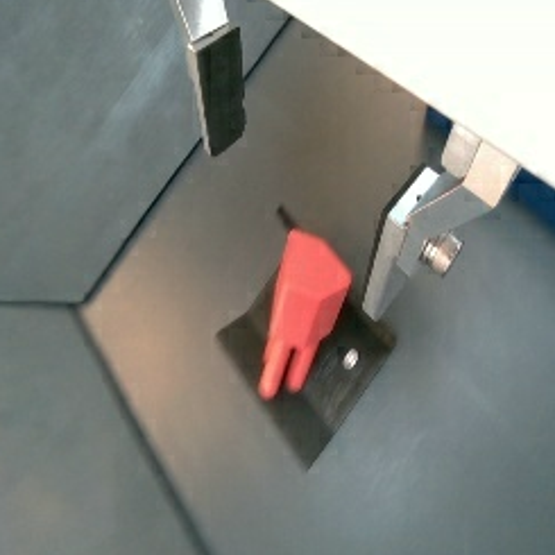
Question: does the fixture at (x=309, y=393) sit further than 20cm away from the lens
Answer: Yes.

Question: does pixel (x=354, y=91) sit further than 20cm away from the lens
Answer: Yes.

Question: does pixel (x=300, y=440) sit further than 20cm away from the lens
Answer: Yes.

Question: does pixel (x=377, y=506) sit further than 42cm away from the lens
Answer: No.

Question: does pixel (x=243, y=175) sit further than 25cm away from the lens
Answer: Yes.

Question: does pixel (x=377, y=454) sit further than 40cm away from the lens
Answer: No.

